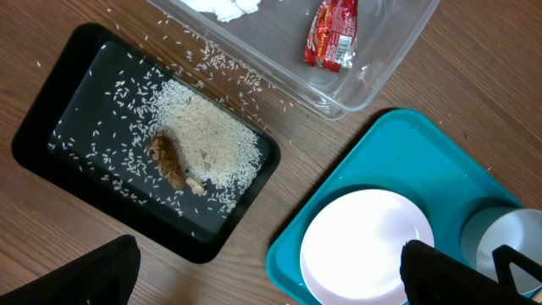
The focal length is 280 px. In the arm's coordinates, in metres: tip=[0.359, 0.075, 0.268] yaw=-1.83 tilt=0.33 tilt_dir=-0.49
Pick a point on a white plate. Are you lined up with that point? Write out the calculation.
White plate: at (360, 231)
Where the gripper would land: (256, 151)
Offset right in the image ≈ 0.146 m
Offset up in the image ≈ -0.113 m
Image right, in the arm's axes = (cos(yaw), sin(yaw)) = (cos(-1.83), sin(-1.83)) = (-0.256, -0.967)
Image up, in the arm's axes = (-sin(yaw), cos(yaw)) = (0.967, -0.256)
Move = offset right * image right + offset up * image up = 0.146 * (-0.256, -0.967) + (-0.113) * (0.967, -0.256) = (-0.147, -0.112) m
Goal = tip + move = (0.359, 0.075) + (-0.147, -0.112) = (0.212, -0.037) m
Length of the move = sqrt((-0.147)^2 + (-0.112)^2) = 0.185 m
Lined up (within 0.02 m)? 0.185 >= 0.02, so no
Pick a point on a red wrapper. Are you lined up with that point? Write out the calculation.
Red wrapper: at (334, 28)
Where the gripper would land: (256, 151)
Offset right in the image ≈ 0.090 m
Offset up in the image ≈ 0.149 m
Image right, in the arm's axes = (cos(yaw), sin(yaw)) = (cos(-1.83), sin(-1.83)) = (-0.256, -0.967)
Image up, in the arm's axes = (-sin(yaw), cos(yaw)) = (0.967, -0.256)
Move = offset right * image right + offset up * image up = 0.090 * (-0.256, -0.967) + 0.149 * (0.967, -0.256) = (0.121, -0.125) m
Goal = tip + move = (0.359, 0.075) + (0.121, -0.125) = (0.480, -0.050) m
Length of the move = sqrt(0.121^2 + (-0.125)^2) = 0.174 m
Lined up (within 0.02 m)? 0.174 >= 0.02, so no
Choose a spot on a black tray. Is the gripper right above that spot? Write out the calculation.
Black tray: at (72, 105)
Where the gripper would land: (256, 151)
Offset right in the image ≈ -0.230 m
Offset up in the image ≈ 0.058 m
Image right, in the arm's axes = (cos(yaw), sin(yaw)) = (cos(-1.83), sin(-1.83)) = (-0.256, -0.967)
Image up, in the arm's axes = (-sin(yaw), cos(yaw)) = (0.967, -0.256)
Move = offset right * image right + offset up * image up = -0.230 * (-0.256, -0.967) + 0.058 * (0.967, -0.256) = (0.115, 0.208) m
Goal = tip + move = (0.359, 0.075) + (0.115, 0.208) = (0.474, 0.283) m
Length of the move = sqrt(0.115^2 + 0.208^2) = 0.238 m
Lined up (within 0.02 m)? 0.238 >= 0.02, so no
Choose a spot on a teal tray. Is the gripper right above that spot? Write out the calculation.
Teal tray: at (405, 160)
Where the gripper would land: (256, 151)
Offset right in the image ≈ 0.205 m
Offset up in the image ≈ -0.012 m
Image right, in the arm's axes = (cos(yaw), sin(yaw)) = (cos(-1.83), sin(-1.83)) = (-0.256, -0.967)
Image up, in the arm's axes = (-sin(yaw), cos(yaw)) = (0.967, -0.256)
Move = offset right * image right + offset up * image up = 0.205 * (-0.256, -0.967) + (-0.012) * (0.967, -0.256) = (-0.064, -0.195) m
Goal = tip + move = (0.359, 0.075) + (-0.064, -0.195) = (0.295, -0.120) m
Length of the move = sqrt((-0.064)^2 + (-0.195)^2) = 0.205 m
Lined up (within 0.02 m)? 0.205 >= 0.02, so no
